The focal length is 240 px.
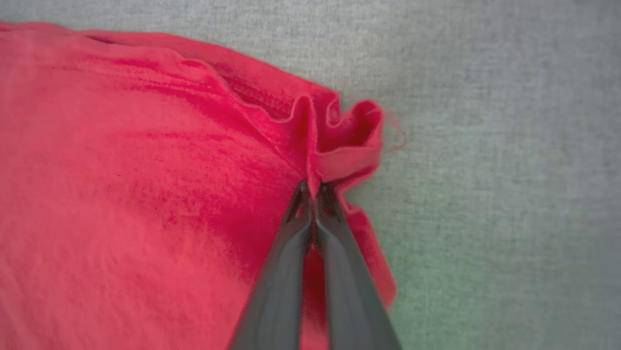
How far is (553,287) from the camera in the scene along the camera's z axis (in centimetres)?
8.8

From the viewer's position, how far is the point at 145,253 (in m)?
0.10

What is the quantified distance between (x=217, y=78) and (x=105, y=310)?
0.12 meters

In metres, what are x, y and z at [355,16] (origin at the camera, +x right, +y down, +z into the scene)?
(0.018, -0.060, 0.090)

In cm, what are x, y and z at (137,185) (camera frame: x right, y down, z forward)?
(-7.7, 0.6, 10.4)

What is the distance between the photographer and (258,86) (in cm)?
9.6

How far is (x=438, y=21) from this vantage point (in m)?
0.09

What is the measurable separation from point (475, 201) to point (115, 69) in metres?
0.16

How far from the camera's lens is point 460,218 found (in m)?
0.09

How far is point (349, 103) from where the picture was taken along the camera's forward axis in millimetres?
93

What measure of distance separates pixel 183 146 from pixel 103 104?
43 mm

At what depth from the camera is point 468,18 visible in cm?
8.6

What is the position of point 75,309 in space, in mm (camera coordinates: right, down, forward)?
(-116, 69, 110)

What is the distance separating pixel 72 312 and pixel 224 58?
0.474ft

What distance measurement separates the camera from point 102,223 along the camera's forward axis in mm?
108

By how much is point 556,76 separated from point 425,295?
9.7 centimetres

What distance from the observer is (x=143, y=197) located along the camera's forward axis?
104mm

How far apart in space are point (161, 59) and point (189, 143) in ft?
0.12
